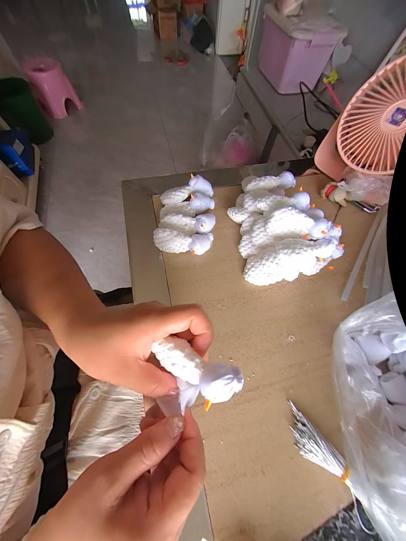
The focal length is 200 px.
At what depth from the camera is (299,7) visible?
826 millimetres

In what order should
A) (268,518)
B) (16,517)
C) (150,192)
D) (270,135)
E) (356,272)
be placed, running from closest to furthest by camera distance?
(16,517) → (268,518) → (356,272) → (150,192) → (270,135)

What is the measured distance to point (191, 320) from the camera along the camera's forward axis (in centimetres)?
15.6

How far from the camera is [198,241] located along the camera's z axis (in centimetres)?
28.4

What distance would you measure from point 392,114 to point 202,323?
0.41 m

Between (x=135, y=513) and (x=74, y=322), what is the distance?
0.436 feet

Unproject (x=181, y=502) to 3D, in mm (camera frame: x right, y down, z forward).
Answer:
(-14, 144, 122)

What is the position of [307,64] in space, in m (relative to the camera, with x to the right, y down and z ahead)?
(0.480, -0.950, 0.905)

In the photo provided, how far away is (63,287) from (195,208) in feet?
0.70

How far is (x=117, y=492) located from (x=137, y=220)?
37.9 centimetres

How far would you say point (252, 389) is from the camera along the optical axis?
236 mm

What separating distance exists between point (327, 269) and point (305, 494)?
0.27m

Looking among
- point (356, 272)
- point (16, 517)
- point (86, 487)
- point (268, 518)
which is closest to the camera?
point (86, 487)

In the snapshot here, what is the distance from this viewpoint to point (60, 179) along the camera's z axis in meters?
1.41

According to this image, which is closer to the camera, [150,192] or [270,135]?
[150,192]

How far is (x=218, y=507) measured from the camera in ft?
0.63

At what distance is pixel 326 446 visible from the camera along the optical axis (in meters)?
0.21

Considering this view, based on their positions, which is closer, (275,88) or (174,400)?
(174,400)

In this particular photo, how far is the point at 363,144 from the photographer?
0.32 metres

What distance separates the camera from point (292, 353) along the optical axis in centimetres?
25.6

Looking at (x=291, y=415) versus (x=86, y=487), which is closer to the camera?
(x=86, y=487)

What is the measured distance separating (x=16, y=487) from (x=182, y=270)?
0.25 metres

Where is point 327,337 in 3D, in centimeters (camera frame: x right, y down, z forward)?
(16.9, 9.1, 26.7)
